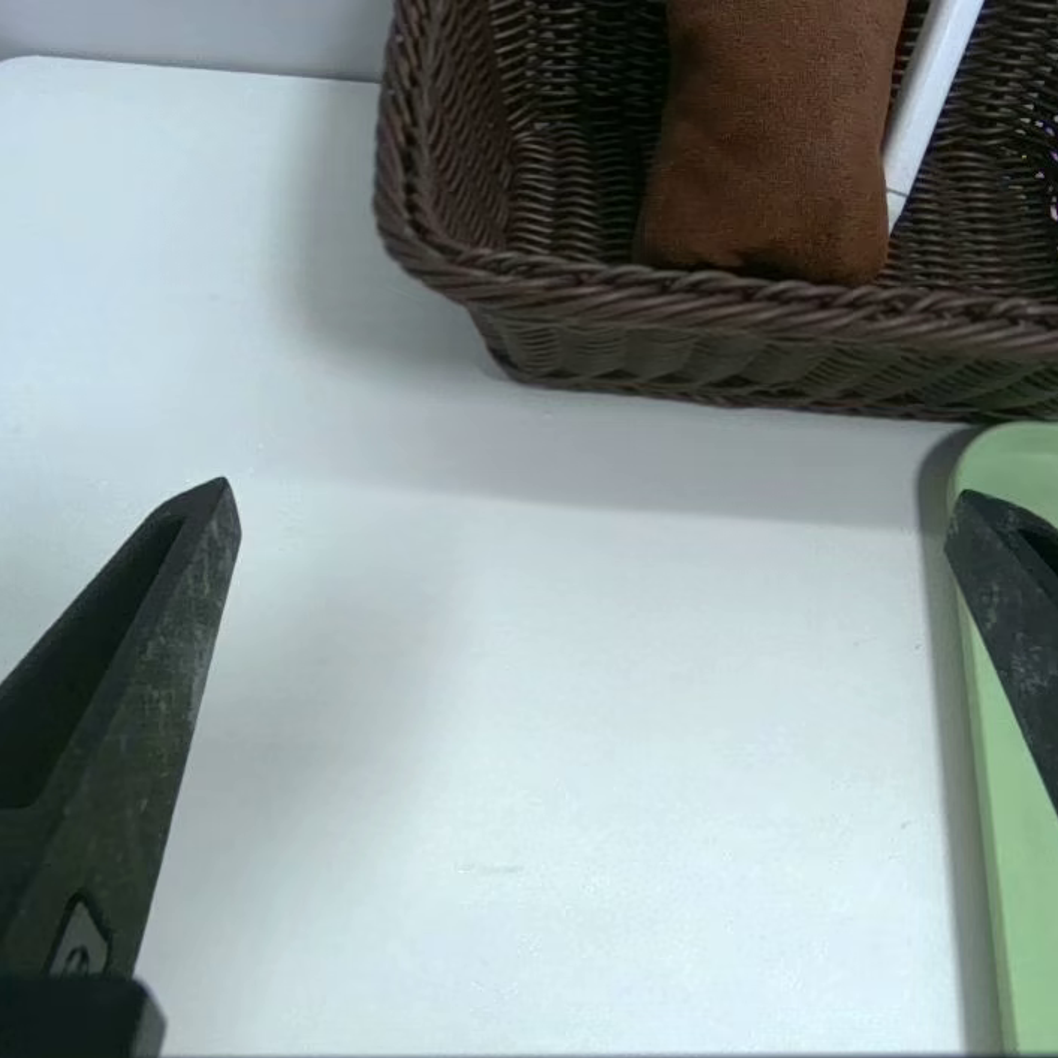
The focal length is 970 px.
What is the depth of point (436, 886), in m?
0.293
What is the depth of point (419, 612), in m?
0.332
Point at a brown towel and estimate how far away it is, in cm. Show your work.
Pixel: (766, 166)
Opposite edges: (664, 127), (880, 142)
Apparent size = √((880 - 664)² + (142 - 127)²) = 217 px
Actual size ≈ 7.5 cm
Depth = focal length × actual size / apparent size = 970 × 7.5 / 217 = 33.5 cm
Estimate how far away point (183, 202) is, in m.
0.411
